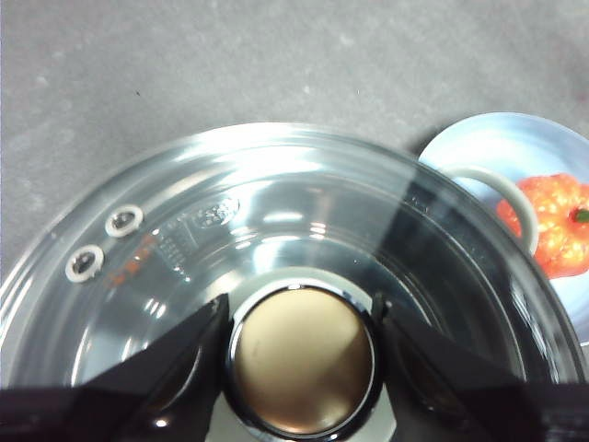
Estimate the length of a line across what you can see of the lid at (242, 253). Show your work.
True span ≈ 23.1 cm
Endpoints: (27, 255), (523, 251)
Apparent span = √((523 - 27)² + (255 - 251)²) = 496 px
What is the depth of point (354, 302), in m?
0.115
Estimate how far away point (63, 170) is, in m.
0.367
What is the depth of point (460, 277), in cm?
21.9
